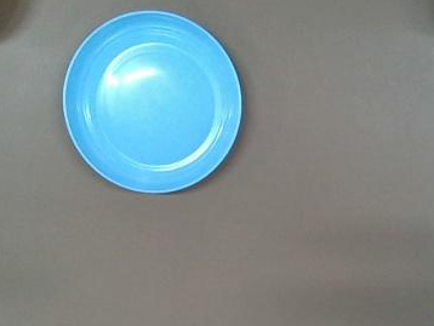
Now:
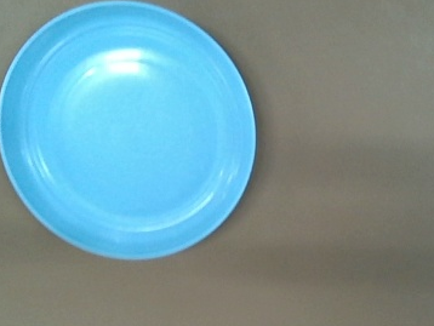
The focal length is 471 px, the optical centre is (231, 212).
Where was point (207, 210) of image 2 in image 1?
[208, 158]
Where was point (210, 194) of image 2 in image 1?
[210, 146]
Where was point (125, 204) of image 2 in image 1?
[149, 155]
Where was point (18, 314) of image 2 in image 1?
[68, 244]
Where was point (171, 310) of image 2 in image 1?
[182, 239]
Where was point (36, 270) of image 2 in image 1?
[83, 209]
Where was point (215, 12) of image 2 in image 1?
[212, 19]
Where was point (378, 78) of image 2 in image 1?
[327, 62]
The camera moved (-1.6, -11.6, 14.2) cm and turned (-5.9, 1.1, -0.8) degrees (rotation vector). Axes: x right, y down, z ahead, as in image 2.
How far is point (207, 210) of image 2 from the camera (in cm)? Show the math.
Same point in image 1: (208, 158)
Lens distortion: small
Corrected for the turn = (208, 158) rotated by (5.9, -1.1, 0.8) degrees = (200, 108)
Disparity in y = 108 - 210 = -102 px
Pixels from centre = 108 - 212 = -104 px
Depth = (focal length × move down - pixels from centre × move ahead) / disparity = (471 × (-11.6) - (-104) × 14.2) / (-102) = (-5463.6 - (-1476.8)) / (-102) = -3986.8 / (-102) = 39.1 cm
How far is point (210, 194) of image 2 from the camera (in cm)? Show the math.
Same point in image 1: (210, 146)
Lens distortion: small
Corrected for the turn = (210, 146) rotated by (5.9, -1.1, 0.8) degrees = (202, 95)
Disparity in y = 95 - 194 = -99 px
Pixels from centre = 95 - 212 = -117 px
Depth = (focal length × move down - pixels from centre × move ahead) / disparity = (471 × (-11.6) - (-117) × 14.2) / (-99) = (-5463.6 - (-1661.4)) / (-99) = -3802.2 / (-99) = 38.4 cm
